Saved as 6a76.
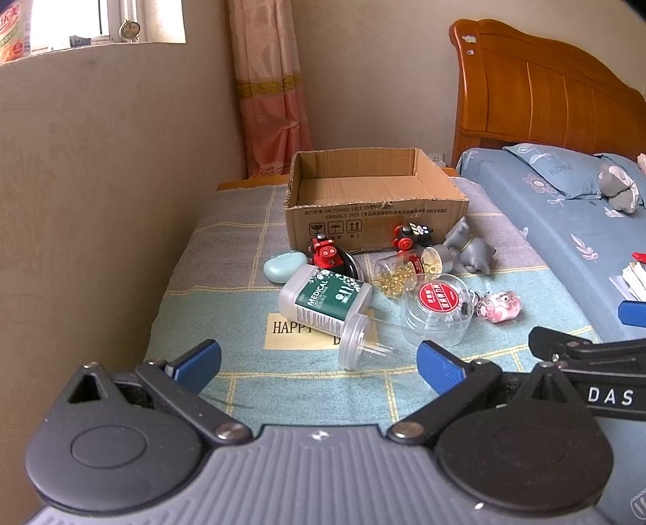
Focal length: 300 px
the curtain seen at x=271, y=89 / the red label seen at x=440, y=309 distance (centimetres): 89.2
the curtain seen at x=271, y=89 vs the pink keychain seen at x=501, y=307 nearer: pink keychain
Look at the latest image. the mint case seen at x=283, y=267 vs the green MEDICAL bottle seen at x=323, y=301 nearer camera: green MEDICAL bottle
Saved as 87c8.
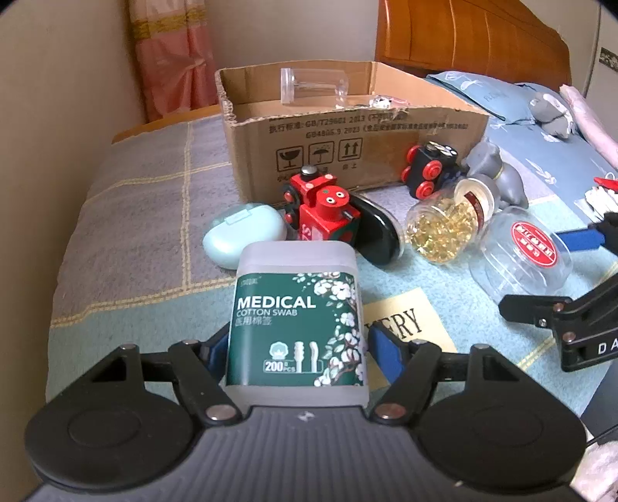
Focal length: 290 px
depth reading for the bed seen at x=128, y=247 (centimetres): 19.8
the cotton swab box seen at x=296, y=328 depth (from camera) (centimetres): 11.1
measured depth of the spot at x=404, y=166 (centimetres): 23.5
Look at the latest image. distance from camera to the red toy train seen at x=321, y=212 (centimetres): 16.8
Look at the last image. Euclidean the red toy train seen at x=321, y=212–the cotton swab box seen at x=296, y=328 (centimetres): 7.9
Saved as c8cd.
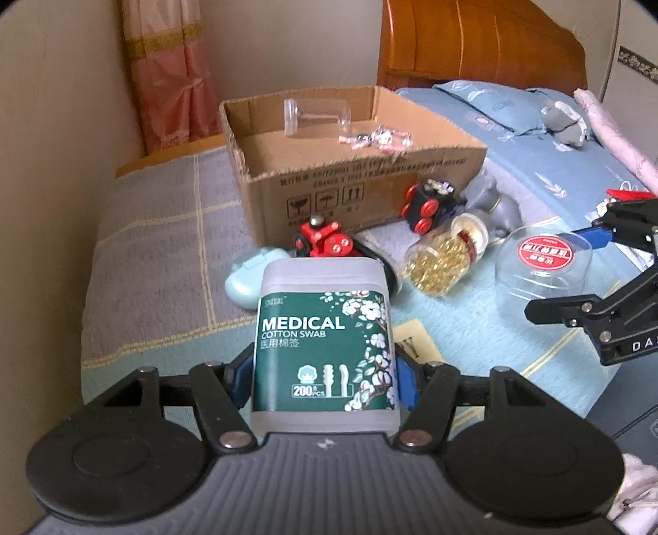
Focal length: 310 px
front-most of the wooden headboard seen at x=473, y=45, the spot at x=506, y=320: spot at x=506, y=320
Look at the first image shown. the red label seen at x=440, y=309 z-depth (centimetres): 27.9
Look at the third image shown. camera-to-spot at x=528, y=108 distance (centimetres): 85.8
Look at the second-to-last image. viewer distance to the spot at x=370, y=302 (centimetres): 17.3
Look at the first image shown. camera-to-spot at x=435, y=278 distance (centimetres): 31.1
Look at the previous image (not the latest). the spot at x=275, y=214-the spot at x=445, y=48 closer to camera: spot at x=275, y=214
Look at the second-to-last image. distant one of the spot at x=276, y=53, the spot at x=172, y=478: spot at x=276, y=53
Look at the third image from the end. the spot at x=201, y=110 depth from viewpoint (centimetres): 63.5
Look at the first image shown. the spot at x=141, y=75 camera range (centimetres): 36.1
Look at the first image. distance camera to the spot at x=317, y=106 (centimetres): 118.8
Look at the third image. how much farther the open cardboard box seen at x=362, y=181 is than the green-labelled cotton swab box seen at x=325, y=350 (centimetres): 12.9
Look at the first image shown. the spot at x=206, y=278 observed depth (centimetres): 38.8
